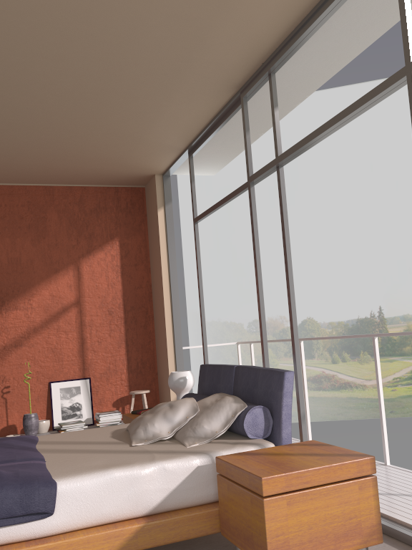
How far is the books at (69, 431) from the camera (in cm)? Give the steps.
Opposite edges: (58, 430), (83, 430)
Actual span: about 27.8 cm
Span in pixels = 83 - 58 = 25 px
Focal length: about 630 px
Depth = focal length * actual span / span in pixels = 630 * 27.8 / 25 = 700.6 cm
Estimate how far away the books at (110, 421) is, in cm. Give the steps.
Opposite edges: (96, 421), (122, 420)
Actual span: about 29.3 cm
Span in pixels = sqrt((122 - 96)^2 + (421 - 420)^2) = 26 px
Depth = focal length * actual span / span in pixels = 630 * 29.3 / 26 = 710.0 cm
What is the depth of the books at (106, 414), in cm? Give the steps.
Opposite edges: (94, 415), (121, 415)
Actual span: about 30.7 cm
Span in pixels = 121 - 94 = 27 px
Depth = focal length * actual span / span in pixels = 630 * 30.7 / 27 = 716.3 cm
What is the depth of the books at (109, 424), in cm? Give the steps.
Opposite edges: (96, 425), (122, 423)
Actual span: about 29.6 cm
Span in pixels = sqrt((122 - 96)^2 + (425 - 423)^2) = 26 px
Depth = focal length * actual span / span in pixels = 630 * 29.6 / 26 = 717.2 cm
